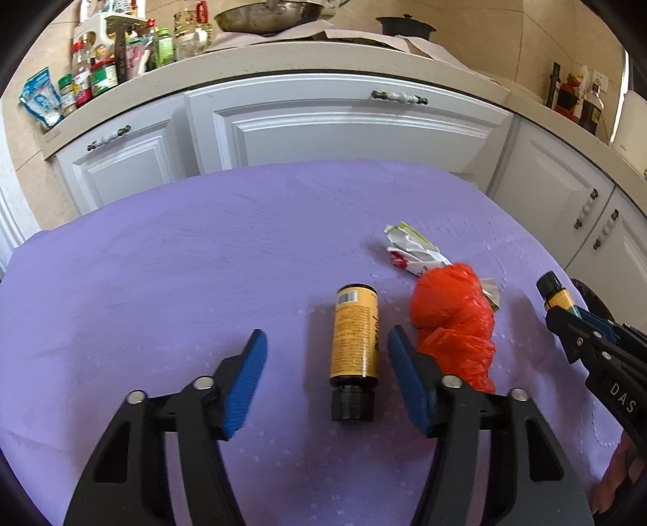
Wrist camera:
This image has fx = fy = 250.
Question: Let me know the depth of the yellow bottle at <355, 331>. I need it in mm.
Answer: 117 millimetres.

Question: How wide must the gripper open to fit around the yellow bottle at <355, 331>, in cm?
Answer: 2.3 centimetres.

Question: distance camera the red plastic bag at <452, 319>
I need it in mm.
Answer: 102 millimetres.

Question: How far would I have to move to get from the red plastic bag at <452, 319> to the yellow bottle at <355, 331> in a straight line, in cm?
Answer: 4.7 centimetres.

